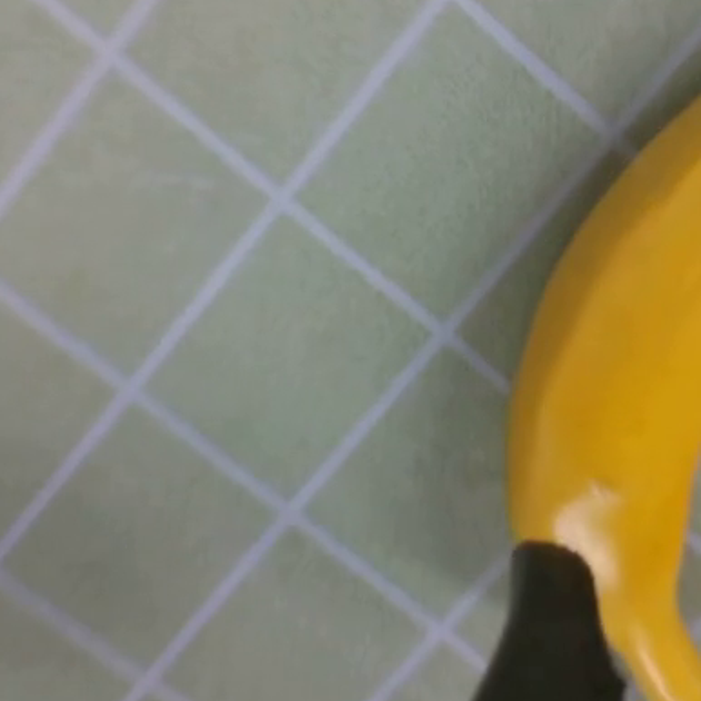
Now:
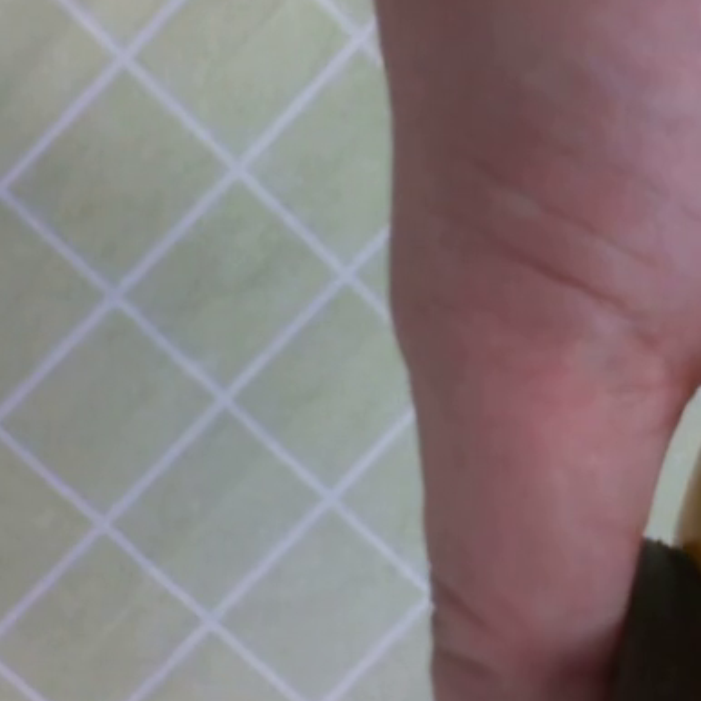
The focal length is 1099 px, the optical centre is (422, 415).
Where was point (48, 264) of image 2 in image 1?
out of view
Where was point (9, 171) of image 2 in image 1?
out of view
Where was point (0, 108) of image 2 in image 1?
out of view
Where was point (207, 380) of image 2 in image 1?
out of view
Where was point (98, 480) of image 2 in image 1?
out of view
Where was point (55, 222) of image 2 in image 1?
out of view
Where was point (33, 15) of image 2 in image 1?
out of view
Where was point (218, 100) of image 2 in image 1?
out of view
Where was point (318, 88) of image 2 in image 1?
out of view
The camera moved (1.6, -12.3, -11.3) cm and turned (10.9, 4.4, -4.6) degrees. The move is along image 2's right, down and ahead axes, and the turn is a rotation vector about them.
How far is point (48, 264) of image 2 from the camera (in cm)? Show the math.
Match in image 1: out of view, so can't triangulate
Estimated depth ~ 30.6 cm
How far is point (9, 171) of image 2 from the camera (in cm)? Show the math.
Match in image 1: out of view, so can't triangulate
Estimated depth ~ 30.3 cm
